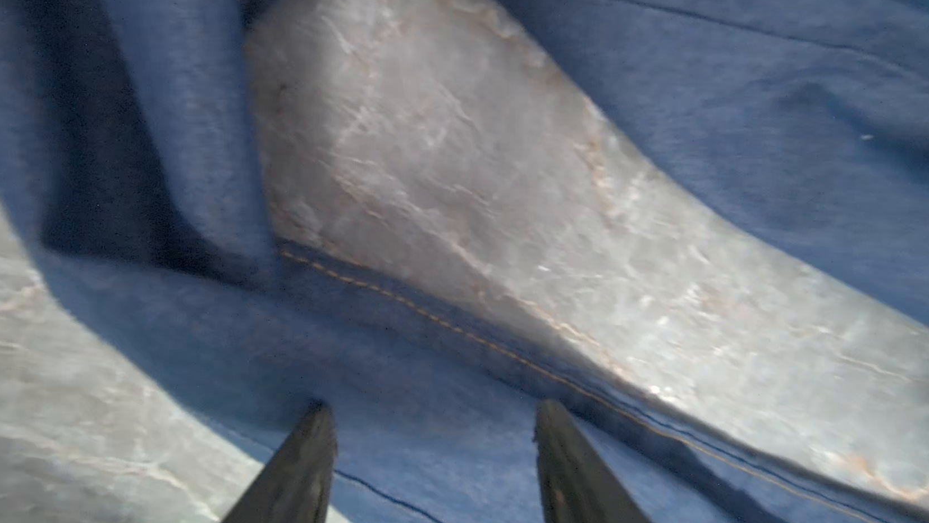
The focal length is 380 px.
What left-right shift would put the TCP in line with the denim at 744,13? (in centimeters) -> right: 8.8 centimeters
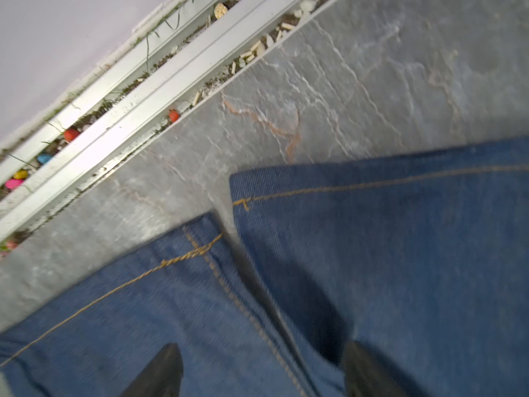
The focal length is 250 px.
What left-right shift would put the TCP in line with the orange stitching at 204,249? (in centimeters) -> left: 2.5 centimeters
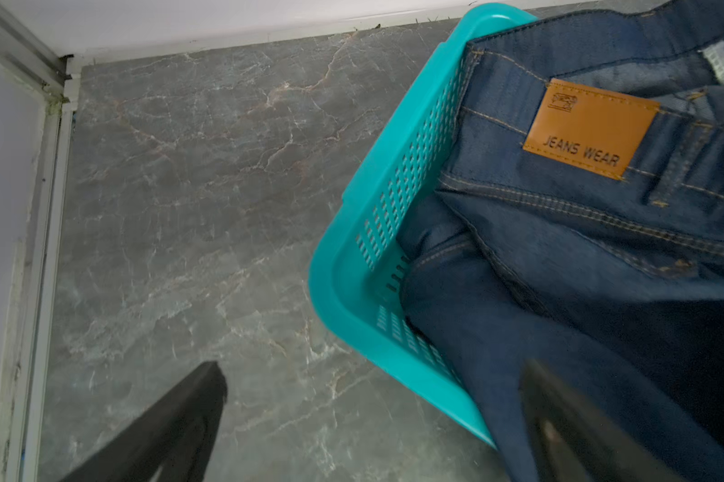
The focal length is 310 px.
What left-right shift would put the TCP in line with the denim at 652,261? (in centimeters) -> right: 18.0 centimeters
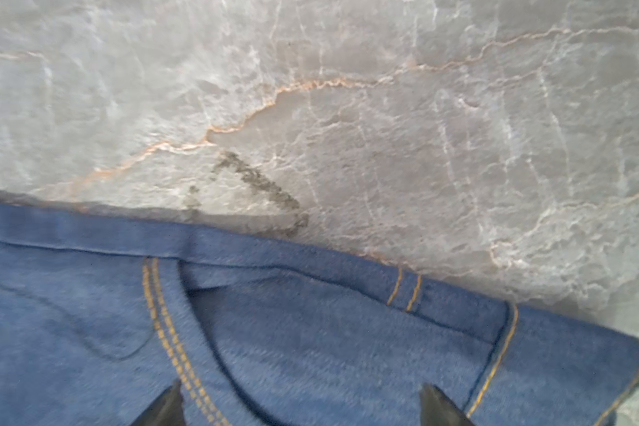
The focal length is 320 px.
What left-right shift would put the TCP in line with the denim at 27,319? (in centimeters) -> left: 11.4 centimeters
